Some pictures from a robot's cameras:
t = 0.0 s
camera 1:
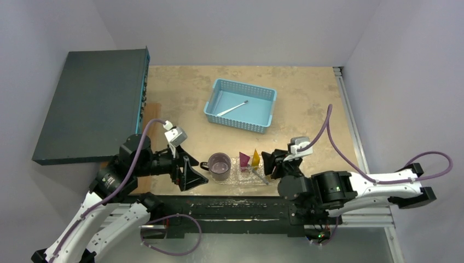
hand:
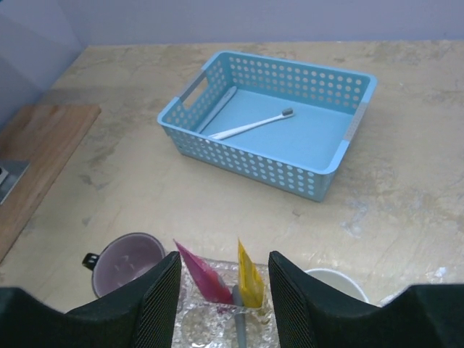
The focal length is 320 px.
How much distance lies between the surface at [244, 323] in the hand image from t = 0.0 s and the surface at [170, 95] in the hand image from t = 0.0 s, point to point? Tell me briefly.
Best guess: 520 millimetres.
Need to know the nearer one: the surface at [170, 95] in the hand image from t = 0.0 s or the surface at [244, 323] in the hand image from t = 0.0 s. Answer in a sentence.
I'd say the surface at [244, 323] in the hand image from t = 0.0 s.
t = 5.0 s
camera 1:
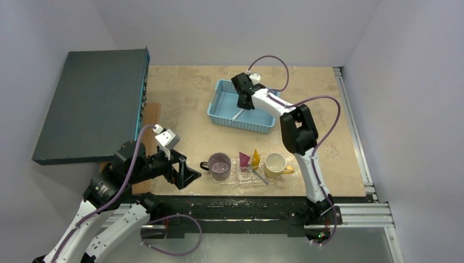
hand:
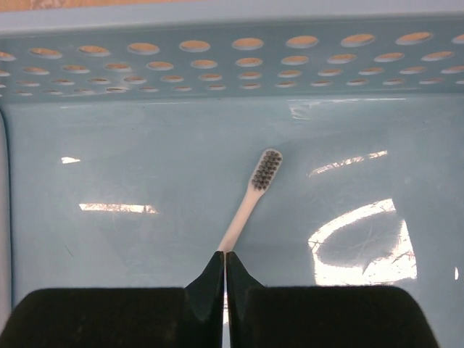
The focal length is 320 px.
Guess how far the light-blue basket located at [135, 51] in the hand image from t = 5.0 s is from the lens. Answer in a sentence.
Its depth is about 91 millimetres.
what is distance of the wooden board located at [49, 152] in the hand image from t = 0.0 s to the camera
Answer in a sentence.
I'd estimate 628 millimetres.
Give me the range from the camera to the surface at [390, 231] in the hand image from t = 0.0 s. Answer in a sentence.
It's roughly 417 millimetres from the lens.
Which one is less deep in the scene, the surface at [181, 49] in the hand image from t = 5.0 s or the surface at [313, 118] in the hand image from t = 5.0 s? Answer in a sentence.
The closer one is the surface at [181, 49] in the hand image from t = 5.0 s.
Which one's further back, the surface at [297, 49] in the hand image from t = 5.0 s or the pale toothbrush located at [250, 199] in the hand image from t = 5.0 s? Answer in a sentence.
My answer is the pale toothbrush located at [250, 199] in the hand image from t = 5.0 s.
